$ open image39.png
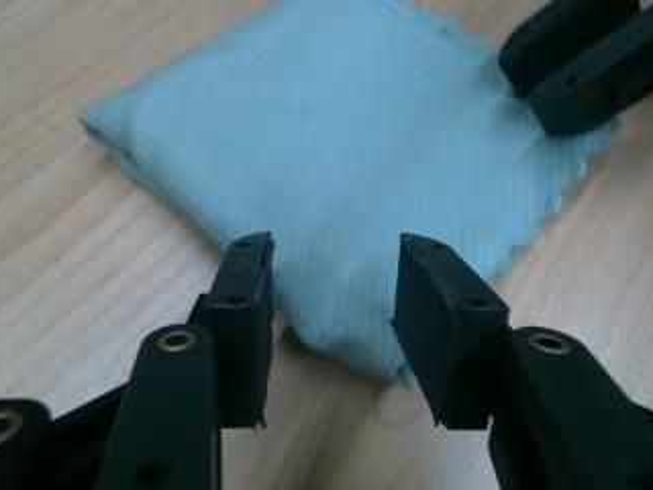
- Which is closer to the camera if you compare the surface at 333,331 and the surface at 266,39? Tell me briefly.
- Should be the surface at 333,331.
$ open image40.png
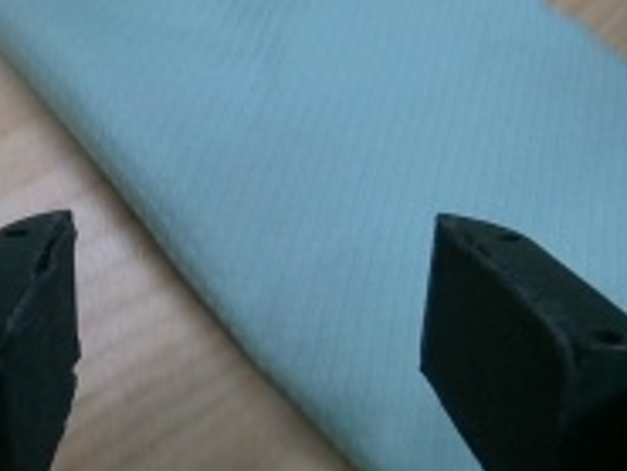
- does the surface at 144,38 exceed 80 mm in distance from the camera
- yes
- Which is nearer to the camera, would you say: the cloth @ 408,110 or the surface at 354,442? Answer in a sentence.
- The surface at 354,442 is closest.
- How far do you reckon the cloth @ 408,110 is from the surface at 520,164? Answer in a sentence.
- It's about 27 mm.
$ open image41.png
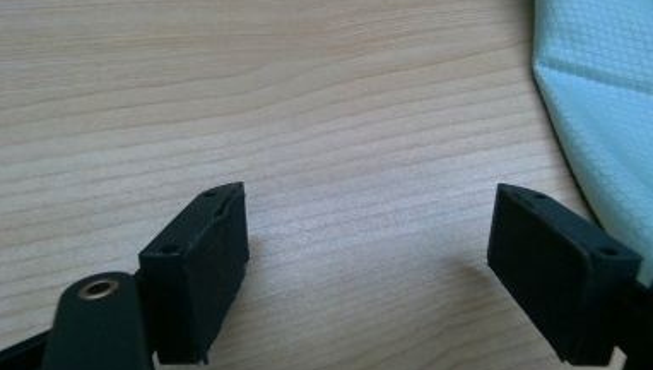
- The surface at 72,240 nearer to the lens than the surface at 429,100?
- yes
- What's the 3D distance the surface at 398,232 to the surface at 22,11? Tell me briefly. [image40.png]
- 93 mm
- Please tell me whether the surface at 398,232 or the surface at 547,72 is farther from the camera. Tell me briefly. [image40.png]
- Farther: the surface at 547,72
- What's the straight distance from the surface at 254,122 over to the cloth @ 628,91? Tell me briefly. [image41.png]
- Approximately 145 mm.
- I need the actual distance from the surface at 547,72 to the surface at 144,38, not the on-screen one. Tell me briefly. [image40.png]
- Around 99 mm.
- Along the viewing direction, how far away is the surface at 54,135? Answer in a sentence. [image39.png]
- The depth is 144 mm.
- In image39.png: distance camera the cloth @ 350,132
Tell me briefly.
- Approximately 147 mm.
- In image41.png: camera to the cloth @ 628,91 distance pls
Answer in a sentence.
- Its depth is about 143 mm.
